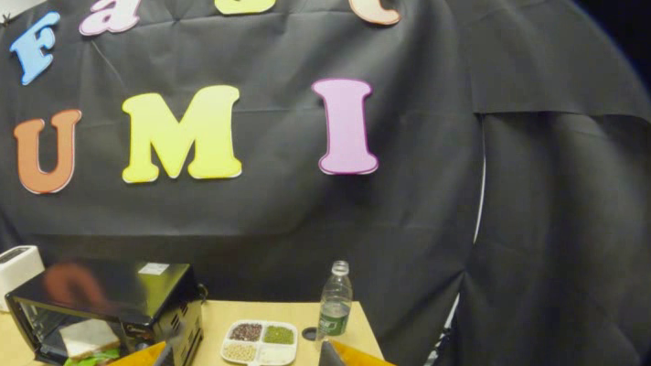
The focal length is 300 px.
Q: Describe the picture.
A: A light wooden table holds a black microwave, a divided white tray of small grains or beans and a clear bottle, in front of a black cloth with colourful letters.
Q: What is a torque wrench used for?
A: It is used to tighten a bolt or nut to a set torque.
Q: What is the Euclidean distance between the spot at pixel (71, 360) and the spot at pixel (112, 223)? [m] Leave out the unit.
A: 0.495
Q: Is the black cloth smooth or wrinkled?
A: Wrinkled
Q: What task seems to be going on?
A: Handling tabletop items with a gripper
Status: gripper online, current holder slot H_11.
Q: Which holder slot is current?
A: The current holder slot is H_11.
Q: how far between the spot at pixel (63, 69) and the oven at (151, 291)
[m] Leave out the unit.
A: 0.894
